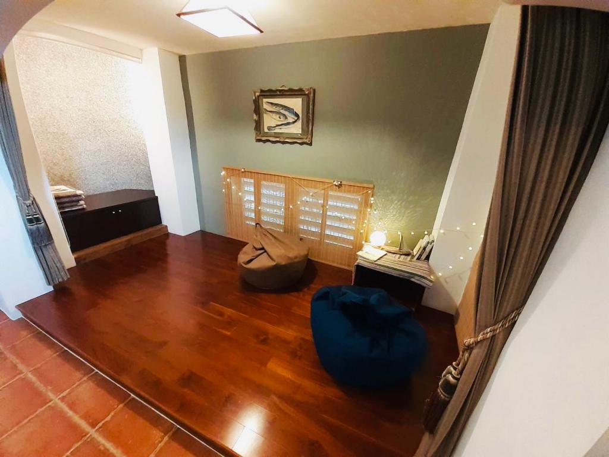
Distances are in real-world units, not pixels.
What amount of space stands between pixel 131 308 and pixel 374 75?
2765mm

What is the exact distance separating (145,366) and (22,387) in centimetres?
70

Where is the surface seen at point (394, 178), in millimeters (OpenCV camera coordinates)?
(813, -451, 2223)

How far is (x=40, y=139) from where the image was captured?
273cm

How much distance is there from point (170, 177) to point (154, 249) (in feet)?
2.95

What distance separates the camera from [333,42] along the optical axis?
2.06 metres

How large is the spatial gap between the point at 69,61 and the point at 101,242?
2117 mm

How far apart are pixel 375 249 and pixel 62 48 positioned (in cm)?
403

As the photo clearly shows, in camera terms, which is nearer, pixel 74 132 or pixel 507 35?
pixel 507 35

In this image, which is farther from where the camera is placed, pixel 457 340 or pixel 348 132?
pixel 348 132

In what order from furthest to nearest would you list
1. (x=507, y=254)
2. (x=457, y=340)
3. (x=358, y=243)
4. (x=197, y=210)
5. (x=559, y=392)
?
(x=197, y=210) > (x=358, y=243) > (x=457, y=340) > (x=507, y=254) > (x=559, y=392)

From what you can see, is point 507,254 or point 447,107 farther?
point 447,107

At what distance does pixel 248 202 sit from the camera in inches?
118

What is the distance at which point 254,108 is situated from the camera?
255 centimetres

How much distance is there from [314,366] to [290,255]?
0.92 meters

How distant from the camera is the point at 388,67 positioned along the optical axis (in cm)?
196

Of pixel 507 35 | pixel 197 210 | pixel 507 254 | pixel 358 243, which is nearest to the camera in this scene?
pixel 507 254

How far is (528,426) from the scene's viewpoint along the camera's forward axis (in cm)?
68

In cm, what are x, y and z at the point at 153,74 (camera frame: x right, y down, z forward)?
(-163, -166, 263)

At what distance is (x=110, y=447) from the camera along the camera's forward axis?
1.22 m

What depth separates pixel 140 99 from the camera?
2801 millimetres

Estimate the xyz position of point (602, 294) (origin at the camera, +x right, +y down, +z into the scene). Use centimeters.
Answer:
(69, 15, 57)

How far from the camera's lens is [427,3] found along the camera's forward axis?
1.42 metres
